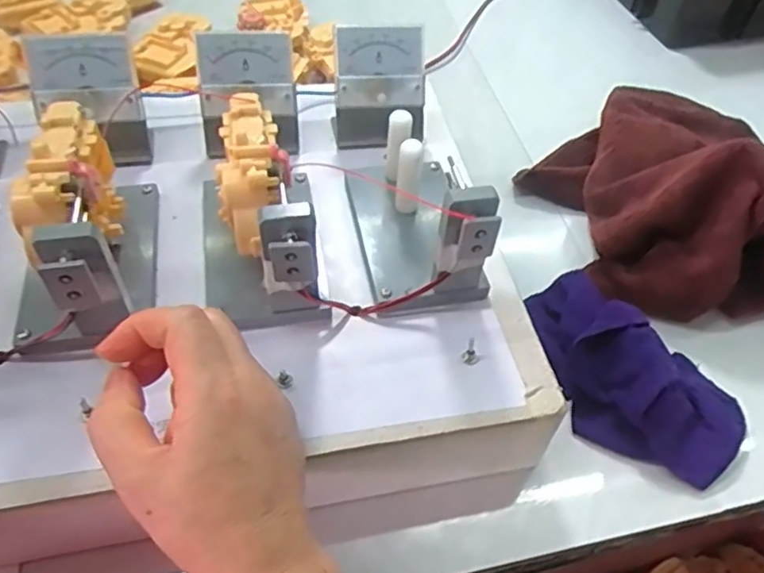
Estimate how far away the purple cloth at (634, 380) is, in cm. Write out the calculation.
Endpoints: (527, 298), (718, 478)
Real span ≈ 17.2 cm
Apparent span = sqrt((718 - 527)^2 + (478 - 298)^2) = 262 px
Focal length ≈ 630 px
Depth = focal length * real span / apparent span = 630 * 17.2 / 262 = 41.4 cm
